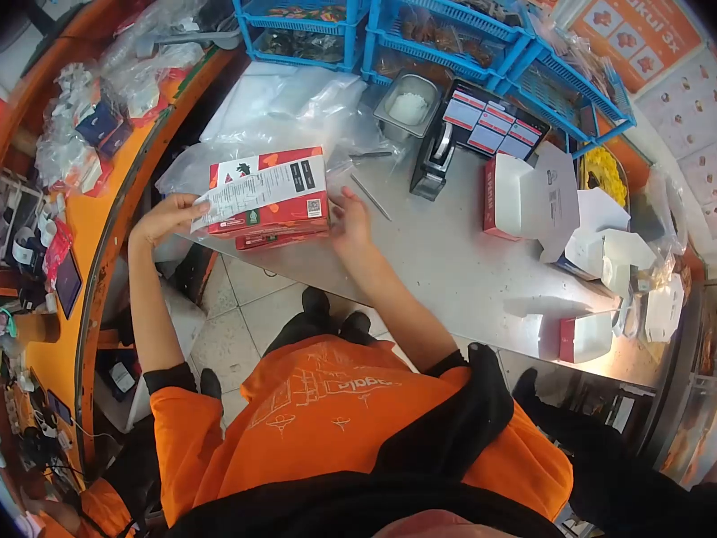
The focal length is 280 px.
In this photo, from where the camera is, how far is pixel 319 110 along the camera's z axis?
482 mm

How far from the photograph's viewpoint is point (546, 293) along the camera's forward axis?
55.8 centimetres

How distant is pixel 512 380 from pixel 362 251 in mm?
1467

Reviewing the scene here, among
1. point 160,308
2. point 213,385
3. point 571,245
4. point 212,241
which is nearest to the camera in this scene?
point 160,308

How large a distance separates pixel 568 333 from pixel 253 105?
90.6 cm

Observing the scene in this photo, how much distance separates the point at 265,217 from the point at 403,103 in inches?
16.98

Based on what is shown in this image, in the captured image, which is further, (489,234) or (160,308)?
(489,234)

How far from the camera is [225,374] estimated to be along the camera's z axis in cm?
124.6

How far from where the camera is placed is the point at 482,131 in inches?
20.68

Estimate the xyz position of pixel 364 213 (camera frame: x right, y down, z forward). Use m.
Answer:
(0.008, -0.078, 0.386)

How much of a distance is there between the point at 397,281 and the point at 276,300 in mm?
1018

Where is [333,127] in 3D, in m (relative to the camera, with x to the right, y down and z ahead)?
(-0.050, -0.288, 0.508)

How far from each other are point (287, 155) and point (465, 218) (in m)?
0.397

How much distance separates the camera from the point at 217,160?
46.0 cm

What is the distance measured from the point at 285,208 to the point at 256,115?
331mm

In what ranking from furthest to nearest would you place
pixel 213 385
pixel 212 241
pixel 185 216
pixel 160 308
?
pixel 213 385, pixel 212 241, pixel 185 216, pixel 160 308

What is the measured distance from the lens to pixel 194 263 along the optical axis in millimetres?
1197

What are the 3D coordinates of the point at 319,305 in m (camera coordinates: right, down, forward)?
(-0.188, 0.172, 1.303)

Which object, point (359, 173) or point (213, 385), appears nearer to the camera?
point (359, 173)

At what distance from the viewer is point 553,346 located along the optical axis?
1.788ft

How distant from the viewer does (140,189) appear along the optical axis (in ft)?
1.856

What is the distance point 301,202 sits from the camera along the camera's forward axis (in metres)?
0.356
